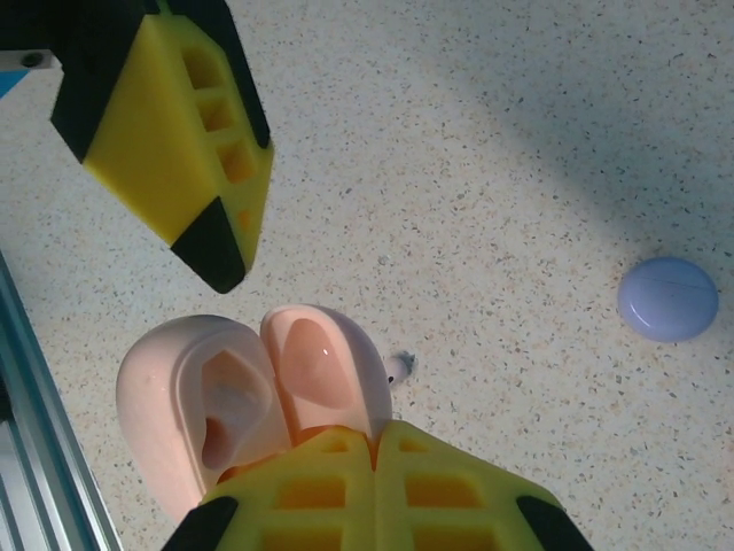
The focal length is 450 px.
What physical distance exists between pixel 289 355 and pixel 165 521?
31.4 centimetres

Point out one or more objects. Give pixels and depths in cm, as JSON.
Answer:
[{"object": "open pale pink case", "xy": [219, 392], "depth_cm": 7.8}]

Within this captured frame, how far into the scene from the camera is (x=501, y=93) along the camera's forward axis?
33.0cm

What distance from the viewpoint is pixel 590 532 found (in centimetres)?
24.8

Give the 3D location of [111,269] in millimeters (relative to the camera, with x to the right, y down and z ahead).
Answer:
(-227, -10, 394)

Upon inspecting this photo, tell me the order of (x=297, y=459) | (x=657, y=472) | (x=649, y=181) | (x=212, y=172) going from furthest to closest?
(x=649, y=181)
(x=657, y=472)
(x=212, y=172)
(x=297, y=459)

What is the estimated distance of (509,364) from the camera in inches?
11.10

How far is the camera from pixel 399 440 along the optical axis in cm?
8.2

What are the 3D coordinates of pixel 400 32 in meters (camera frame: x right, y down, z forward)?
(0.027, -0.205, 0.369)

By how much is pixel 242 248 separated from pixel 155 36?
2.00 inches

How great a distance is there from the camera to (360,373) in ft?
0.26

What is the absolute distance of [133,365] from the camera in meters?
0.08

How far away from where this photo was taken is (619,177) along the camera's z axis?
0.29 metres

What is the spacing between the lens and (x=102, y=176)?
125 millimetres

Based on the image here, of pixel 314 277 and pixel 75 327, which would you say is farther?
pixel 75 327

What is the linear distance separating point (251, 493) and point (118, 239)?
0.40m

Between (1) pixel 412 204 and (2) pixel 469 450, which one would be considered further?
(1) pixel 412 204

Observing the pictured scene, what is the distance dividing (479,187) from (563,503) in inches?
8.09
